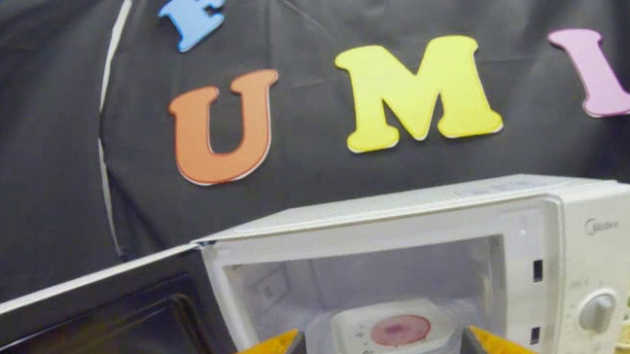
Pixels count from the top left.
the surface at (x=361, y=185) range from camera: 25.2 inches
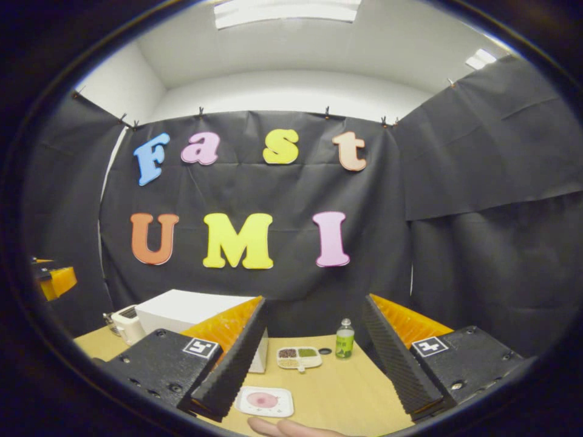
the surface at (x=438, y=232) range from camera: 26.5 inches
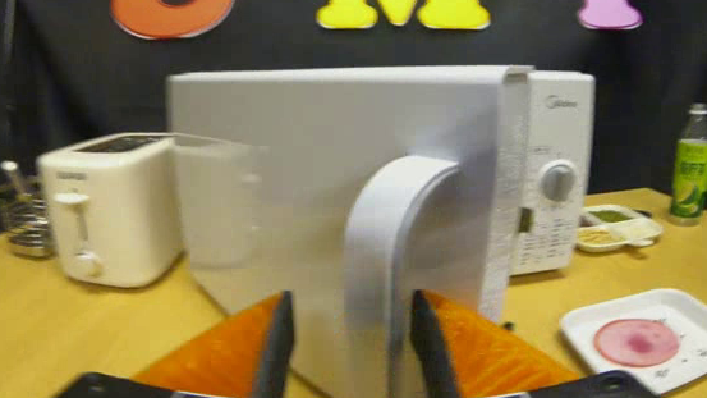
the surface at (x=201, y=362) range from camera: 4.1 inches
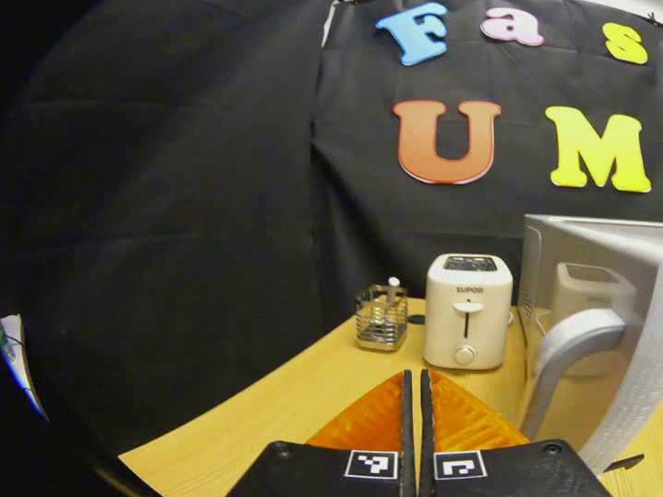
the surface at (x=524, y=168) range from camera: 25.1 inches
